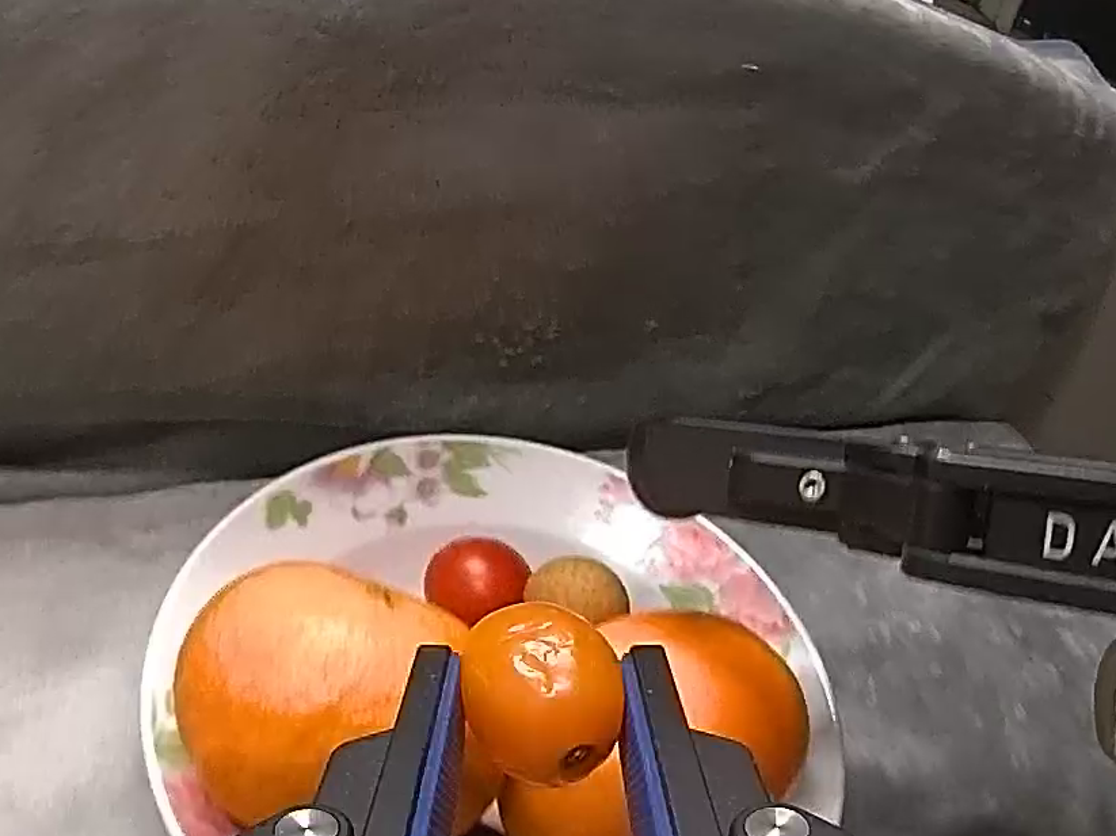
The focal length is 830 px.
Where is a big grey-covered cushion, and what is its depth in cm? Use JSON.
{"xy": [288, 137], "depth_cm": 19.9}
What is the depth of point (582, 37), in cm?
21.6
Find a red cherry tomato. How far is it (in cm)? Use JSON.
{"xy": [476, 577], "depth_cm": 22.4}
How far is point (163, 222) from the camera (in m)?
0.200
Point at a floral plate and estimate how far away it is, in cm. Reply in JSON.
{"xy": [732, 550], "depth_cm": 25.0}
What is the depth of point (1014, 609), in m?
0.304
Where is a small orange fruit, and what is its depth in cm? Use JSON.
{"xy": [536, 701], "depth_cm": 10.7}
